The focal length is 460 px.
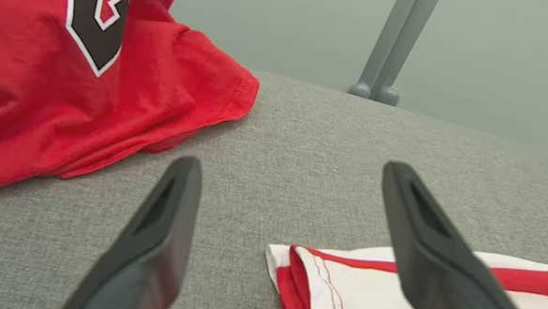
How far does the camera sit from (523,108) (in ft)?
2.580

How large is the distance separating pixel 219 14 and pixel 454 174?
0.430 metres

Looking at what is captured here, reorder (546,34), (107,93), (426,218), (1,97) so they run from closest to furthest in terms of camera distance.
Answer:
(426,218), (1,97), (107,93), (546,34)

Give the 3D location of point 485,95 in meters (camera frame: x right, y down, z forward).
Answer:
(0.359, -0.101, 0.771)

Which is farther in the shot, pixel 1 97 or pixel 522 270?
pixel 522 270

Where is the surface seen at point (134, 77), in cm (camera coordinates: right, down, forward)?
(-7.7, -4.3, 25.2)

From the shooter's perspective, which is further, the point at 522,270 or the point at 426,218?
the point at 522,270

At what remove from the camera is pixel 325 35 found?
69.0 cm

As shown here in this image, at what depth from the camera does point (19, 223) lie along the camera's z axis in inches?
7.66

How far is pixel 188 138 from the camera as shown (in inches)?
10.65

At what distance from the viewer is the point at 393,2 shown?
666 mm

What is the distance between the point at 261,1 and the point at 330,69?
0.528 ft

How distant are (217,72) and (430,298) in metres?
0.234

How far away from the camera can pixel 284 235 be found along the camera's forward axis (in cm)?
23.8

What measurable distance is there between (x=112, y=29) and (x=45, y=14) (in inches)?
1.26

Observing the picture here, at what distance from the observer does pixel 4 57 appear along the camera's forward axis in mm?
191

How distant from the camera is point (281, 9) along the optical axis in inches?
25.81

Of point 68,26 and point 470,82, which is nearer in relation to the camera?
point 68,26

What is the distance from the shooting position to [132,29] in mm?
256

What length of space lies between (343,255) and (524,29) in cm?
63.1

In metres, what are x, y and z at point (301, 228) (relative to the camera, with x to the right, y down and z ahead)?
(0.015, 0.040, 0.246)

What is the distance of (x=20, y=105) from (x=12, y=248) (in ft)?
0.199

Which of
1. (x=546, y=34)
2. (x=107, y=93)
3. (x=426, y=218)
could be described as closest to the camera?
(x=426, y=218)
